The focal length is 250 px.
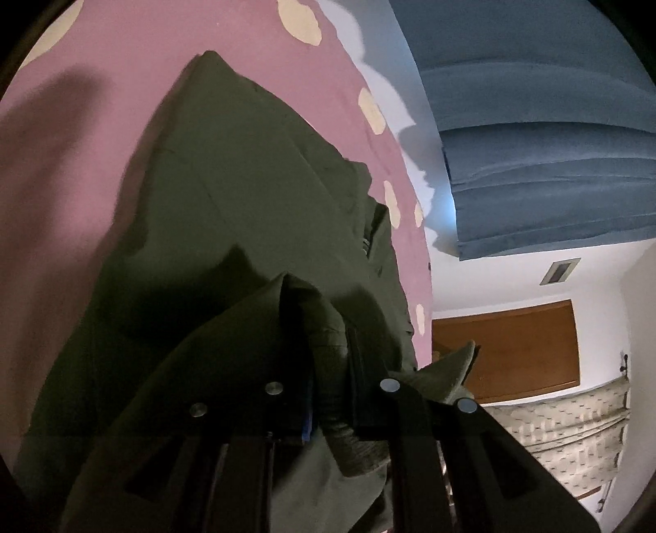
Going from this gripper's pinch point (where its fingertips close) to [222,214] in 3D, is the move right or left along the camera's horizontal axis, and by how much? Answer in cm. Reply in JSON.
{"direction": "left", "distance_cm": 5.4}

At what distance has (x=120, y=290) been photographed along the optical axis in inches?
2.78

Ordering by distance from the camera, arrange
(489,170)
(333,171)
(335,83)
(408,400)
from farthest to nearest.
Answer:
(489,170), (335,83), (333,171), (408,400)

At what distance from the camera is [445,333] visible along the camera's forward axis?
84.40 inches

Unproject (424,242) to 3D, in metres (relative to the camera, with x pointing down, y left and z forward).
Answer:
(-0.115, -0.323, 0.822)

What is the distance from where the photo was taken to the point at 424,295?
737 millimetres

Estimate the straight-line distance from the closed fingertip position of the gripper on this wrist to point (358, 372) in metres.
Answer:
0.05

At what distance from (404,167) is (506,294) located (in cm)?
179.2

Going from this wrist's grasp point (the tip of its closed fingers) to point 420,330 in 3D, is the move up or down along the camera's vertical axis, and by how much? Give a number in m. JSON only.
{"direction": "down", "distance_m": 0.116}

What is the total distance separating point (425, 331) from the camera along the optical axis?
0.74m

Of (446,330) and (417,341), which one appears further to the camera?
(446,330)

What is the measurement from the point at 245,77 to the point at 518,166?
0.87 meters

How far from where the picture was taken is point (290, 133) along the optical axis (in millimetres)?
172

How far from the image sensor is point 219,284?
0.11 meters

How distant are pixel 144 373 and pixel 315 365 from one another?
6.9 centimetres

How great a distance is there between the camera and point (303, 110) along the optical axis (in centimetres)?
20.7

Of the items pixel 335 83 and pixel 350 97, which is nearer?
pixel 335 83

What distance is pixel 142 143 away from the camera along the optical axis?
0.243 feet

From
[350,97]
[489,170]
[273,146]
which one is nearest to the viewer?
[273,146]

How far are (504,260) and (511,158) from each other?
0.93 meters

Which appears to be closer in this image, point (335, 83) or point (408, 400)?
point (408, 400)

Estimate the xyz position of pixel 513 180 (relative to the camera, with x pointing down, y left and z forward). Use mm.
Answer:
(-346, -667, 687)

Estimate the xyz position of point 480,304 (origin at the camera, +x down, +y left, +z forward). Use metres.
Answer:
(0.256, -1.352, 1.976)

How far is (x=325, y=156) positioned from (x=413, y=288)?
0.46 m

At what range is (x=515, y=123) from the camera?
1.626 ft

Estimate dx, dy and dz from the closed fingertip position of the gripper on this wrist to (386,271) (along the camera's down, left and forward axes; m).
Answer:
(-0.042, -0.083, 0.237)

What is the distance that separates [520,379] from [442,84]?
7.519 feet
